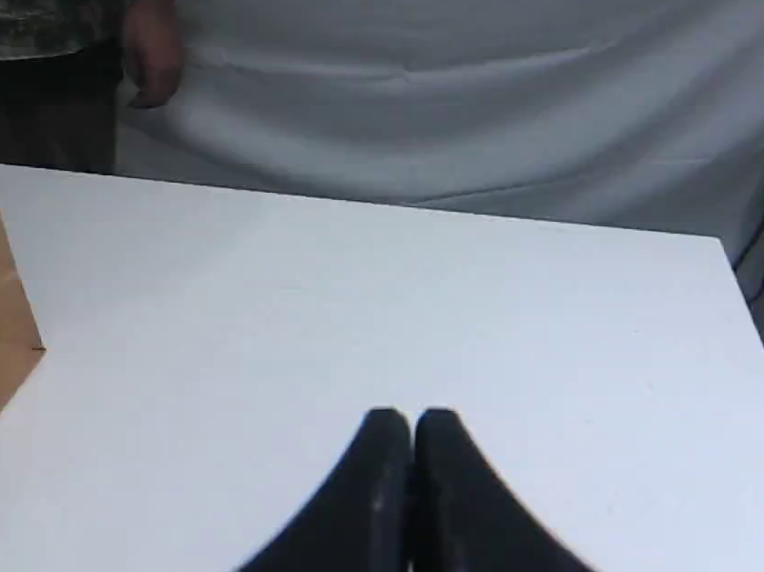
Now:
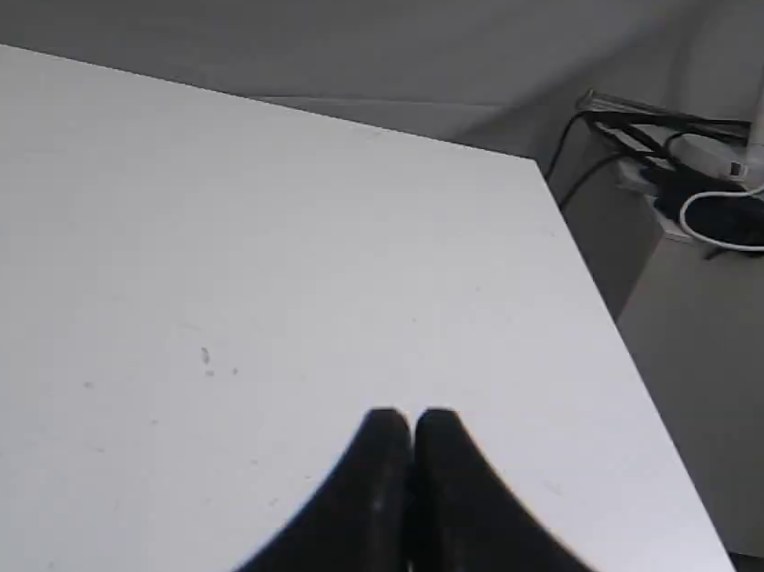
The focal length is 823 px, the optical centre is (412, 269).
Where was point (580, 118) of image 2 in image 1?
out of view
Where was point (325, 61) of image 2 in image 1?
[528, 132]
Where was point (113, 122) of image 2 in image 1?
[338, 251]
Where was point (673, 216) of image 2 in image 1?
out of view
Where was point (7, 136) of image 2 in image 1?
[261, 276]
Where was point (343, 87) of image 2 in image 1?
[547, 153]
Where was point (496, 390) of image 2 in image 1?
[660, 482]
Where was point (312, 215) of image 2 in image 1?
[498, 320]
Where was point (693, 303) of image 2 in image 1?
out of view
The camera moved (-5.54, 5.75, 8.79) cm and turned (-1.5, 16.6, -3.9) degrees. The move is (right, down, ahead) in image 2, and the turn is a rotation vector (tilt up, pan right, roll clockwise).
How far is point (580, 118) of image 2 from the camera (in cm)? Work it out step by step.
Same point in image 1: out of view, so can't triangulate
Depth ~ 143.8 cm
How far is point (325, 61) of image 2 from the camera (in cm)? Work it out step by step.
Same point in image 1: (528, 132)
Lens distortion: small
Without the rotation = (528, 132) rotated by (1.5, -16.6, 3.9) degrees = (298, 110)
Shift in y = 110 - 61 = 49 px
Pixels from centre = 110 - 269 = -159 px
Depth = (focal length * move down - pixels from centre * move ahead) / shift = (823 * 5.75 - (-159) * 8.79) / 49 = (4732.25 - (-1397.61)) / 49 = 6129.86 / 49 = 125.1 cm
